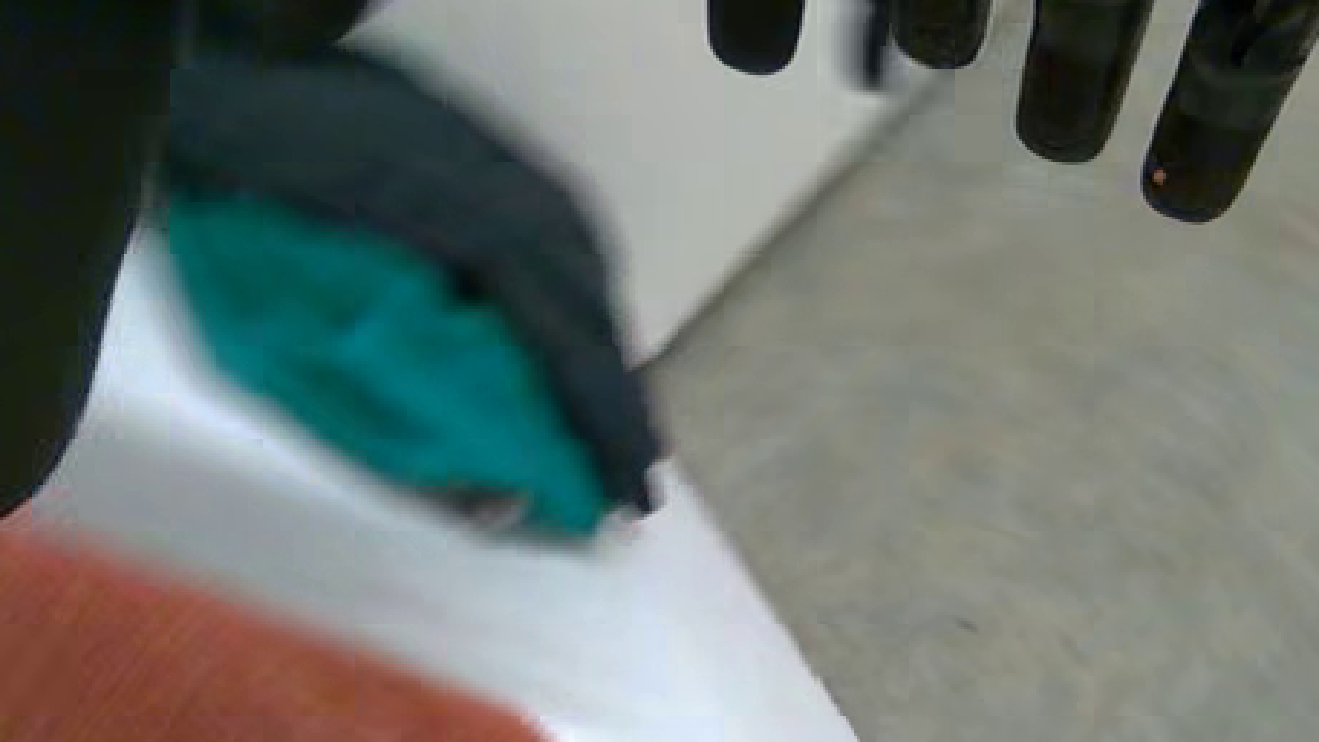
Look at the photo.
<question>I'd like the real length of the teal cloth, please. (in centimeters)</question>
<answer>about 22.5 centimetres</answer>
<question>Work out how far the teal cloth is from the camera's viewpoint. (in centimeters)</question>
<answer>about 45.1 centimetres</answer>
